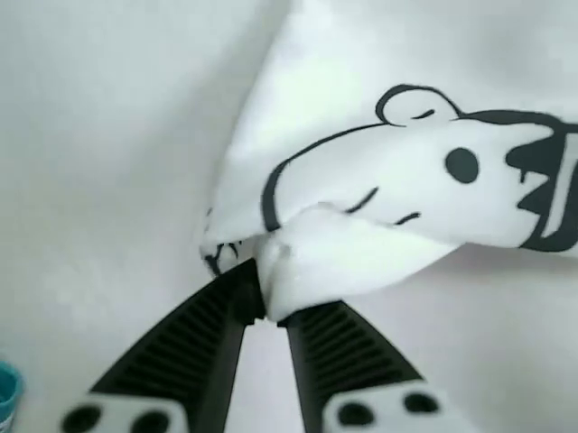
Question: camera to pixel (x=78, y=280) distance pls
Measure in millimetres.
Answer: 197 millimetres

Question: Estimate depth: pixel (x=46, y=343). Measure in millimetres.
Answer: 206 millimetres

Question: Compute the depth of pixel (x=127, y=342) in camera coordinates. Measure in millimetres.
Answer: 202 millimetres

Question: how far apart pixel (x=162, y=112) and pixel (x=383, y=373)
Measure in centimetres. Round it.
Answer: 14 centimetres

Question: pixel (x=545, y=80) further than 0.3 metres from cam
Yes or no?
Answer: no

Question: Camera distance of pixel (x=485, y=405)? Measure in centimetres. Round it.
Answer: 20 centimetres

